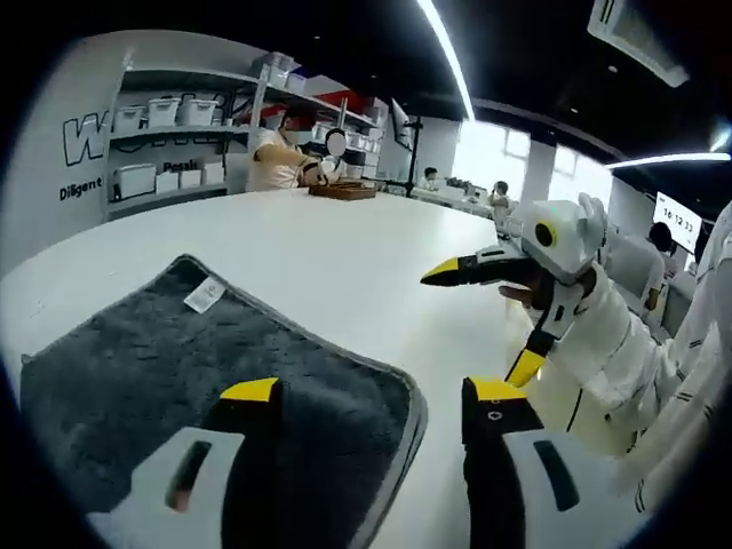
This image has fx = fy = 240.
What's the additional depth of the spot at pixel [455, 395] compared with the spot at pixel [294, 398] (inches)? 1.4 inches
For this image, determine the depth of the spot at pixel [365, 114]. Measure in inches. 164.7 inches
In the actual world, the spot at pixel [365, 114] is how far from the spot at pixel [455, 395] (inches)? 205.4 inches
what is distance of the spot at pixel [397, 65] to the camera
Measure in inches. 112.1 inches
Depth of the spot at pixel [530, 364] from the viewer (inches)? 6.0 inches
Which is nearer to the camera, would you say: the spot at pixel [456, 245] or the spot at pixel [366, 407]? the spot at pixel [366, 407]
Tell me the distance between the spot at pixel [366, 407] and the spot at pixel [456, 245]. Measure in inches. 23.4 inches
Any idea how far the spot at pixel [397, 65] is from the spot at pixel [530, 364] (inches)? 173.1 inches
